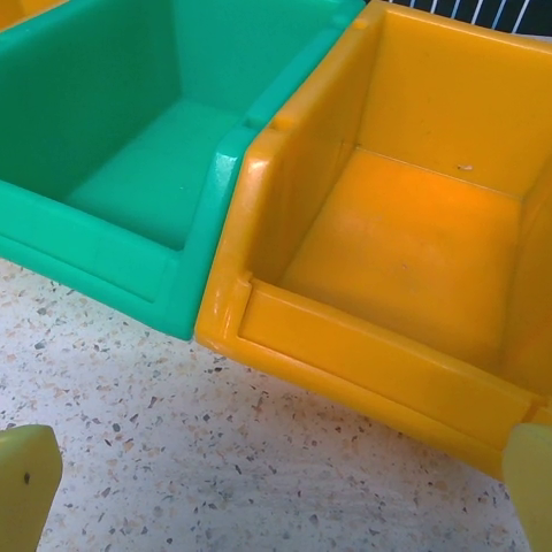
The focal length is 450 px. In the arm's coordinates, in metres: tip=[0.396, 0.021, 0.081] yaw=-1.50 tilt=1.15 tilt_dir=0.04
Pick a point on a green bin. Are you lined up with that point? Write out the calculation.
Green bin: pixel (123, 151)
Going straight down, the gripper lands at: (267, 523)
Gap right in the picture ≈ -0.084 m
Gap up in the picture ≈ 0.189 m
Picture right, in the arm's axes = (cos(yaw), sin(yaw)) = (cos(-1.50), sin(-1.50)) = (0.071, -0.997)
Picture up, in the arm's axes = (-sin(yaw), cos(yaw)) = (0.997, 0.071)
Move = gap right × picture right + gap up × picture up = -0.084 × (0.071, -0.997) + 0.189 × (0.997, 0.071) = (0.182, 0.097) m
Target = tip + move = (0.396, 0.021) + (0.182, 0.097) = (0.578, 0.118) m
Distance to move = √(0.182² + 0.097²) = 0.206 m
Lined up (within 0.02 m)? 0.206 ≥ 0.02, so no
